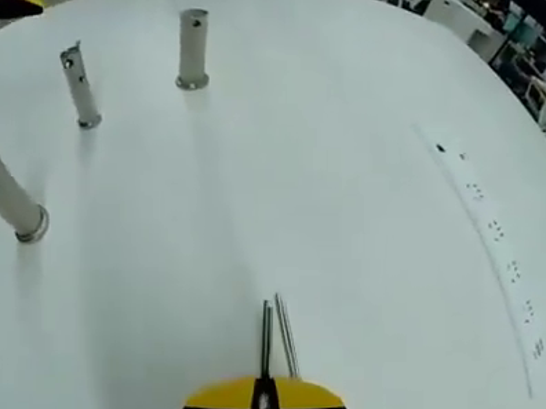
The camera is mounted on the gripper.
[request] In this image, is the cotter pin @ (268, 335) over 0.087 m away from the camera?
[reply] yep
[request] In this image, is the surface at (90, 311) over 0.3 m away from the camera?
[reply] nope
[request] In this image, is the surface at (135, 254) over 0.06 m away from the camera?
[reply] yep
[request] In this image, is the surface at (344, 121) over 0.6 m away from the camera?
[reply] nope
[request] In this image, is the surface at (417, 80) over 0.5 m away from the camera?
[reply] nope
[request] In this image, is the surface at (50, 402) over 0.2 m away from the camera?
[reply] nope
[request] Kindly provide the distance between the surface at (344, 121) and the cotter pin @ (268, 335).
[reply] about 0.178 m
